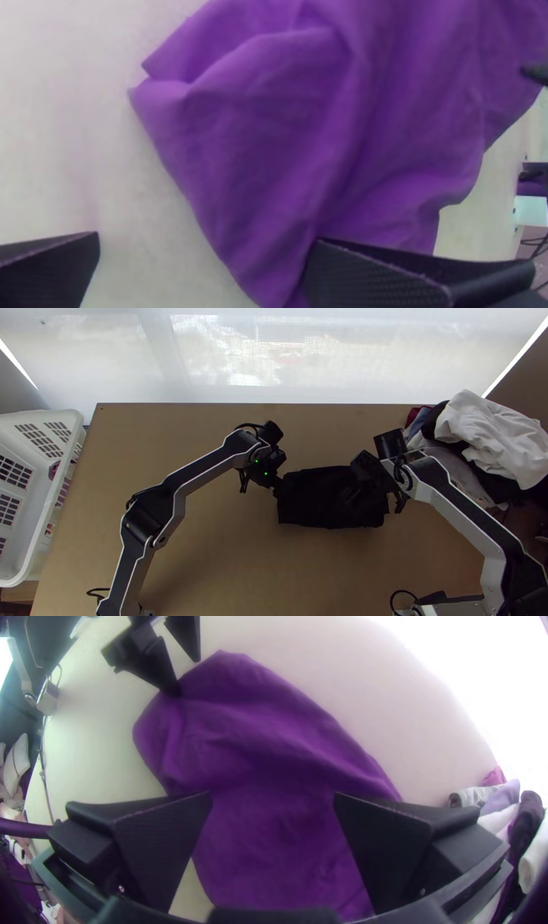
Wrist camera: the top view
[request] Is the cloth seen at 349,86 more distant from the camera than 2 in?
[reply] yes
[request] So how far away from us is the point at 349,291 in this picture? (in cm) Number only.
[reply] 8.0
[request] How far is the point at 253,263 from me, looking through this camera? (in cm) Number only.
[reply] 10.3
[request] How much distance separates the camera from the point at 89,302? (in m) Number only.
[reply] 0.102
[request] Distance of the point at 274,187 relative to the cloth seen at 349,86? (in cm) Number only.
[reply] 3.9
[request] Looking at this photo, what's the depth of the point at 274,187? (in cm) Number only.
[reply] 10.1
